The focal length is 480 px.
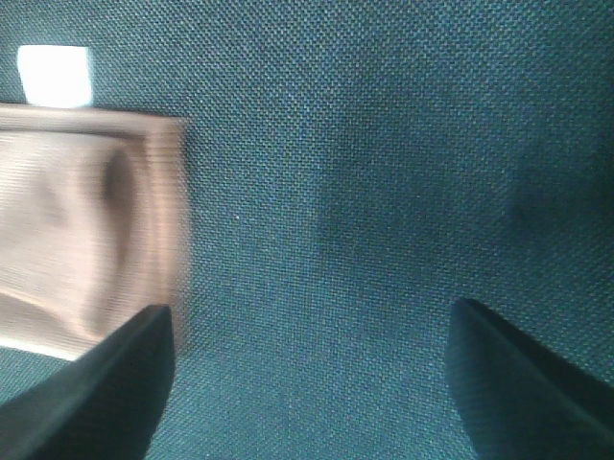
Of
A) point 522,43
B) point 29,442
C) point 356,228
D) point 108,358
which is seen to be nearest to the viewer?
point 29,442

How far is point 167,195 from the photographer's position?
195 millimetres

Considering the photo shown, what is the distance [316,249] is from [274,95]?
0.199 feet

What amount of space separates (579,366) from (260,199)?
4.95 inches

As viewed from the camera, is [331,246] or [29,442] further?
[331,246]

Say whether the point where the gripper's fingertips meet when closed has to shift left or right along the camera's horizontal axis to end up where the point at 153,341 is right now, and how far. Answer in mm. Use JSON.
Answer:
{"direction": "left", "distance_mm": 33}

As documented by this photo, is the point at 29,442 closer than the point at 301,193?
Yes

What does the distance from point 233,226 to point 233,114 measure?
1.76 inches

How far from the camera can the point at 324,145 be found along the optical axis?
0.18 m

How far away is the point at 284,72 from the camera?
7.03 inches

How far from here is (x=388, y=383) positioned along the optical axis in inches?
7.23

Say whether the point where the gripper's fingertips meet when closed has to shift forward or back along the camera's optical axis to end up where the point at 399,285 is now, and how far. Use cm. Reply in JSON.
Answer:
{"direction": "forward", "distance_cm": 5.6}

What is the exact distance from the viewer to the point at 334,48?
17.1 centimetres

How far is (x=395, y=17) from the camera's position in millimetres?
163

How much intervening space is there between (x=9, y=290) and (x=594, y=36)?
0.804ft

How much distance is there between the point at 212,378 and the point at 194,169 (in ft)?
0.30

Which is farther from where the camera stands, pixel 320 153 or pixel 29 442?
pixel 320 153

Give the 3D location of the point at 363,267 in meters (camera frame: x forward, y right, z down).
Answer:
(0.180, 0.021, 0.020)

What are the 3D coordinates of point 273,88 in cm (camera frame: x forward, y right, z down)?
(18.1, -1.3, -4.7)

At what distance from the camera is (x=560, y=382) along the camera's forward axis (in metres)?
0.08

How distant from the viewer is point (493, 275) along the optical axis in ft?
0.54

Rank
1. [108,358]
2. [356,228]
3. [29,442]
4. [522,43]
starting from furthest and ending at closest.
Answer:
[356,228], [522,43], [108,358], [29,442]

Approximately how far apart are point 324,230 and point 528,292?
0.07 meters

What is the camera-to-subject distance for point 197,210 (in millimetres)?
198

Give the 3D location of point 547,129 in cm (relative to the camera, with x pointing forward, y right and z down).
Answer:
(15.4, 7.6, -2.7)

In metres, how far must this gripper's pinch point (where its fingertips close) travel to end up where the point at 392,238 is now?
0.07

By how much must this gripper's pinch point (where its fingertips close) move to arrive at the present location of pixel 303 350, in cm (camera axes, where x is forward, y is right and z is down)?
(7.3, -0.2, 2.4)
